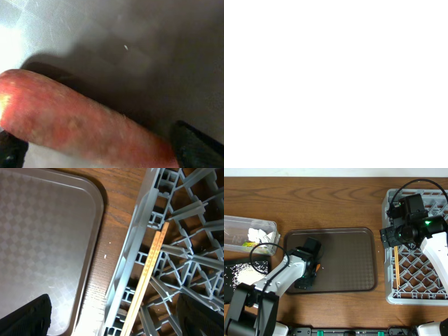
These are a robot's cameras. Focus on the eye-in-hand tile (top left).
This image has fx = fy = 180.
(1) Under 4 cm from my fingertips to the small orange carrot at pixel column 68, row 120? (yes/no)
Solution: Yes
